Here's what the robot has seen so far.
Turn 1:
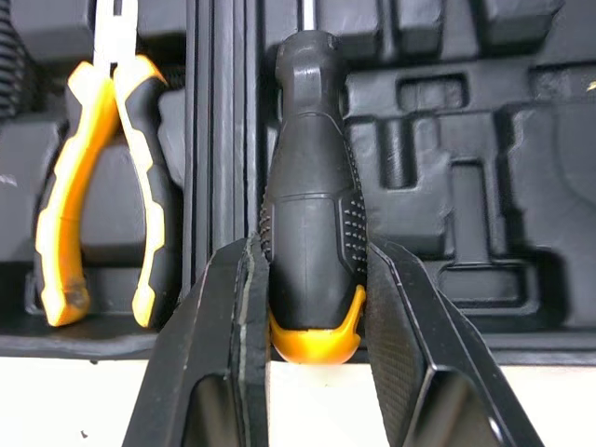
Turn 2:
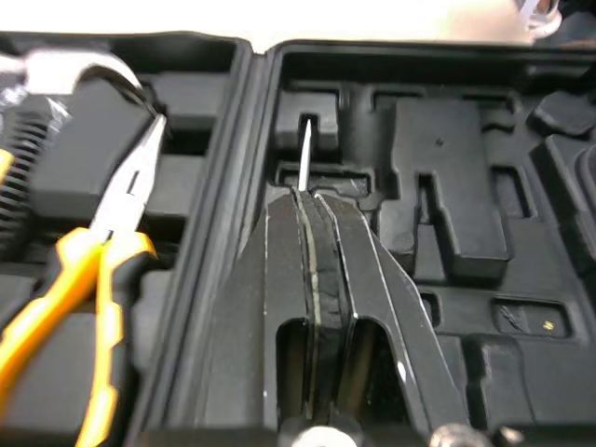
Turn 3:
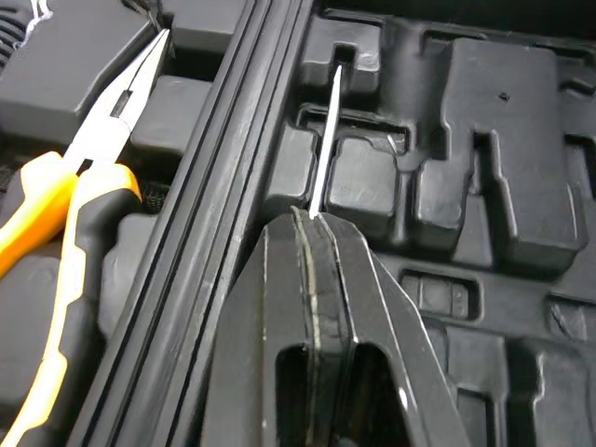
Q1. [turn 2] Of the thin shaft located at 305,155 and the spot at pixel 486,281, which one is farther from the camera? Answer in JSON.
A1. {"estimate": "thin shaft located at 305,155"}

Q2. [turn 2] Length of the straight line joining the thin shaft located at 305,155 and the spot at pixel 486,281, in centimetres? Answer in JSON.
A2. {"estimate_cm": 9.5}

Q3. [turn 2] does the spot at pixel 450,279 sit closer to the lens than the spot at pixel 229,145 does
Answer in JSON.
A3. {"estimate": true}

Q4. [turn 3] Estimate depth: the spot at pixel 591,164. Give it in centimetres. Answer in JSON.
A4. {"estimate_cm": 13.3}

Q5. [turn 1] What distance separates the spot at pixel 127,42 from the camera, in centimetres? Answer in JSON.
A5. {"estimate_cm": 14.0}

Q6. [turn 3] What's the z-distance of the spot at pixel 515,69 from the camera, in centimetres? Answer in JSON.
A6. {"estimate_cm": 14.8}

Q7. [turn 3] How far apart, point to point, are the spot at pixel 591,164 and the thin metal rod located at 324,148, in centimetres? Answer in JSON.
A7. {"estimate_cm": 10.0}

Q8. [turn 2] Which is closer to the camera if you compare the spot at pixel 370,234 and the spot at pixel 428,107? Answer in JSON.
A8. {"estimate": "spot at pixel 370,234"}

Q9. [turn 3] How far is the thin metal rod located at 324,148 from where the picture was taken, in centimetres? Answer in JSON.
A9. {"estimate_cm": 13.2}

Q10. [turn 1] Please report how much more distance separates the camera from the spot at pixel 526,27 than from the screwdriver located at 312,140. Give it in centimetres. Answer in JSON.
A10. {"estimate_cm": 2.5}

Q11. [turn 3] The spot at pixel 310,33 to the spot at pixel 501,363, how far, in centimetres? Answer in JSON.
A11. {"estimate_cm": 14.1}

